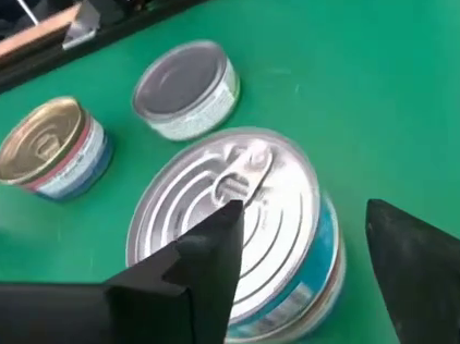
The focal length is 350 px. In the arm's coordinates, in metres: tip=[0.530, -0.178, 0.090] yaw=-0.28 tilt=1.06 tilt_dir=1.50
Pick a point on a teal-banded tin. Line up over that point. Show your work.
Teal-banded tin: at (276, 228)
Where the gripper would land: (333, 252)
Offset right in the image ≈ -0.019 m
Offset up in the image ≈ 0.007 m
Image right, in the arm's axes = (cos(yaw), sin(yaw)) = (cos(-0.28), sin(-0.28)) = (0.961, -0.276)
Image up, in the arm's axes = (-sin(yaw), cos(yaw)) = (0.276, 0.961)
Move = offset right × image right + offset up × image up = -0.019 × (0.961, -0.276) + 0.007 × (0.276, 0.961) = (-0.016, 0.012) m
Target = tip + move = (0.530, -0.178) + (-0.016, 0.012) = (0.514, -0.166) m
Distance to move = √((-0.016)² + 0.012²) = 0.02000 m
Already lined up (within 0.02 m)? 0.02000 ≥ 0.02, so no
